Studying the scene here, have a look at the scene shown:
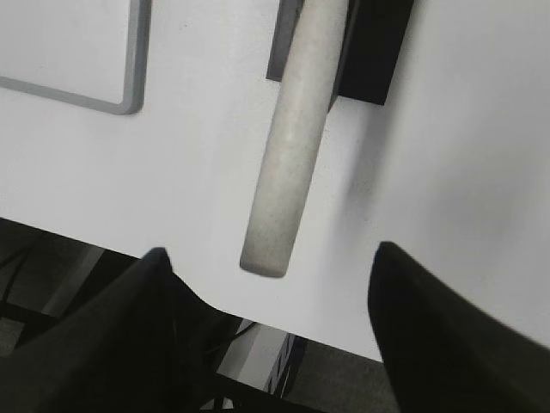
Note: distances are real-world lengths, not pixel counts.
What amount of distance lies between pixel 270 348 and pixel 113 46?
1.866 ft

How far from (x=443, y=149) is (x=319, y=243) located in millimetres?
107

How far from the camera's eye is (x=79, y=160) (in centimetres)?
32.4

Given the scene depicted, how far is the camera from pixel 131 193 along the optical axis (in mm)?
325

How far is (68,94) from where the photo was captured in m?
0.30

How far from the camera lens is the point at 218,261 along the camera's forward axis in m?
0.33

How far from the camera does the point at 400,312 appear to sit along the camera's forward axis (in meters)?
0.10

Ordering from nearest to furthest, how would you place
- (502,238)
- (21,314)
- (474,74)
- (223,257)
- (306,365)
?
(474,74) → (502,238) → (223,257) → (21,314) → (306,365)

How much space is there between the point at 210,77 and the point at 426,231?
18.2 cm

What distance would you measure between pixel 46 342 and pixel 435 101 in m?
0.25

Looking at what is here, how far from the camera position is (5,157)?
0.34 m

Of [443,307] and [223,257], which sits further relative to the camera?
[223,257]

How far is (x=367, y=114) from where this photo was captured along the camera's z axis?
0.904ft

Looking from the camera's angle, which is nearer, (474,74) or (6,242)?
(474,74)

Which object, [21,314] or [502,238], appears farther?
[21,314]

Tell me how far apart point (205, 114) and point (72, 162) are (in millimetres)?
116

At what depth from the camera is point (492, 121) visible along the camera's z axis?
0.26 metres

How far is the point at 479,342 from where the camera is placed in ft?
0.24

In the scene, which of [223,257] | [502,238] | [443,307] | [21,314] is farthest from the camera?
[21,314]

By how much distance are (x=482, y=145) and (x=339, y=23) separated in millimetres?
175

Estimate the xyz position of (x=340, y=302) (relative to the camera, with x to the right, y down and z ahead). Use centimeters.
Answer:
(4.9, 8.5, 32.1)

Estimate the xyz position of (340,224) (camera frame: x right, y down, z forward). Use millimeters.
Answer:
(46, 24, 302)

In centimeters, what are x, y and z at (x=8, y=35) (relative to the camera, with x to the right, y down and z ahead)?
(-18.8, -10.8, 29.7)
